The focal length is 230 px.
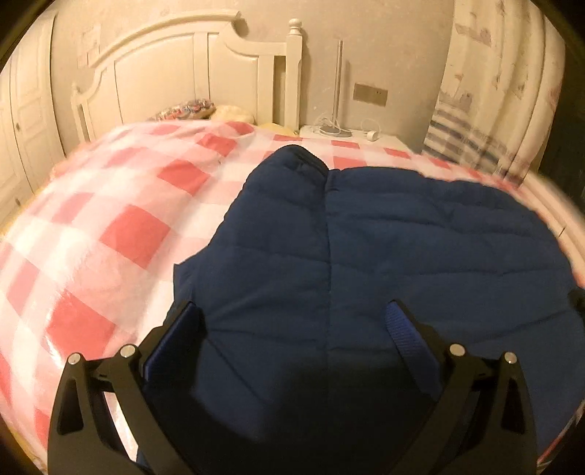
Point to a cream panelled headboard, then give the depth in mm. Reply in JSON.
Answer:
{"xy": [190, 77], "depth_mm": 830}

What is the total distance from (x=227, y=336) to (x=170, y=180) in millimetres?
219

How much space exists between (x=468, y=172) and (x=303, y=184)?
492 millimetres

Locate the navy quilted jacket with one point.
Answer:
(384,256)

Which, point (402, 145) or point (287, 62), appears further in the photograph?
point (402, 145)

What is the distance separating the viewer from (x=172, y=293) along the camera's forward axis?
0.538ft

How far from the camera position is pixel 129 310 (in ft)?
0.461

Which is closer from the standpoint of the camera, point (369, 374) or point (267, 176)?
point (369, 374)

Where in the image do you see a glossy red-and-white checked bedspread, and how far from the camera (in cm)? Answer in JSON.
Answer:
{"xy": [121, 234], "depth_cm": 16.8}

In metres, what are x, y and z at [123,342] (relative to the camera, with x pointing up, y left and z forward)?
(-0.077, 0.127, 0.122)

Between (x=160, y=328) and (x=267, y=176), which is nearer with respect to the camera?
(x=160, y=328)

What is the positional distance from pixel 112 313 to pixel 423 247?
0.781 feet

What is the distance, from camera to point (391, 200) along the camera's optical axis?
178 millimetres

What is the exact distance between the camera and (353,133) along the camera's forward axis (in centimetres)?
96.8

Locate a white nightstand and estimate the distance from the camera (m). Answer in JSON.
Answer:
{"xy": [351, 133], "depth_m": 0.948}

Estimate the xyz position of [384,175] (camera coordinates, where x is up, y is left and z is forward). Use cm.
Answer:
(6.7, -9.5, 21.1)

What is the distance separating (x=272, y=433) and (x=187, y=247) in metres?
0.178

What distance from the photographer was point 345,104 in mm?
959

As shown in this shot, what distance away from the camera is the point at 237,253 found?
0.124m

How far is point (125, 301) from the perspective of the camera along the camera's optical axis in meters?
0.142

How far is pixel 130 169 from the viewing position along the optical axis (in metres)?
0.223
